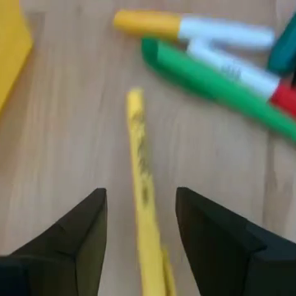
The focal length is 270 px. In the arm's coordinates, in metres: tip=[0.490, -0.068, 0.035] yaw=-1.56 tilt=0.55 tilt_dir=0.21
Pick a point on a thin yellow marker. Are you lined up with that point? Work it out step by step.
Thin yellow marker: pixel (137, 156)
Going straight down, the gripper lands at: (139, 198)
Error right in the picture ≈ -0.001 m
Error up in the picture ≈ 0.022 m
Picture right, in the arm's axes = (cos(yaw), sin(yaw)) = (cos(-1.56), sin(-1.56)) = (0.011, -1.000)
Picture up, in the arm's axes = (-sin(yaw), cos(yaw)) = (1.000, 0.011)
Move = error right · picture right + error up · picture up = -0.001 · (0.011, -1.000) + 0.022 · (1.000, 0.011) = (0.022, 0.001) m
New position = tip + move = (0.490, -0.068) + (0.022, 0.001) = (0.512, -0.067) m
Length of the move = √(0.022² + 0.001²) = 0.022 m
Lined up (within 0.02 m)? 0.022 ≥ 0.02, so no
